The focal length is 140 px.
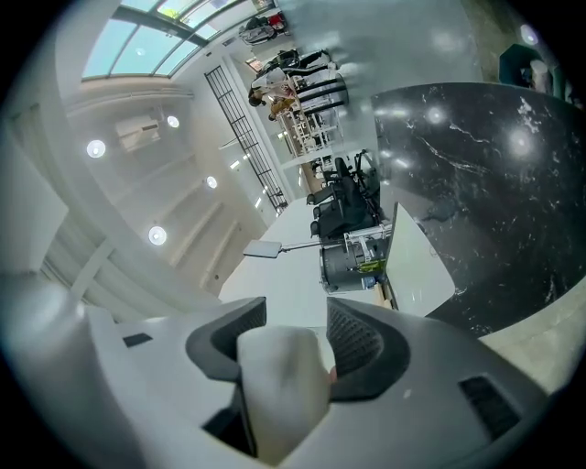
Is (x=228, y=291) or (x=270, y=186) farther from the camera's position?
(x=270, y=186)

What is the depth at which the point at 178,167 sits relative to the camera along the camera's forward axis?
4.208 metres

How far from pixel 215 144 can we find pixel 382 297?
6.833m

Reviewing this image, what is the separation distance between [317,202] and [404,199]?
207.5cm

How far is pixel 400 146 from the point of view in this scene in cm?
24.9

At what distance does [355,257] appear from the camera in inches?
63.66

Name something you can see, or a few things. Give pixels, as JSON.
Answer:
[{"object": "cloth", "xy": [279, 385]}]

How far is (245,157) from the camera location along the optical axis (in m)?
5.275

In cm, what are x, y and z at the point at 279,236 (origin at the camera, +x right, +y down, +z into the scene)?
(-37.8, 14.0, 357.0)

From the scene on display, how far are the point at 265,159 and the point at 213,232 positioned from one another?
3948mm

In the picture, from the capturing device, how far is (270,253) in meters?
1.537

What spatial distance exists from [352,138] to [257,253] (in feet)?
8.295

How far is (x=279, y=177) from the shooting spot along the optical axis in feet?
18.863

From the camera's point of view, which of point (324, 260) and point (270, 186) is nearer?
point (324, 260)

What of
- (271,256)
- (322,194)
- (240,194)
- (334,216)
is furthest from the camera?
(240,194)

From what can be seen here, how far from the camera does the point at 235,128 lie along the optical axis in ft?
14.820

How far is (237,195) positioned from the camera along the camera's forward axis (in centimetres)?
612.7

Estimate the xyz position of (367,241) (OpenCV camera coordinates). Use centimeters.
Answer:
(32.6, 4.4, 57.2)
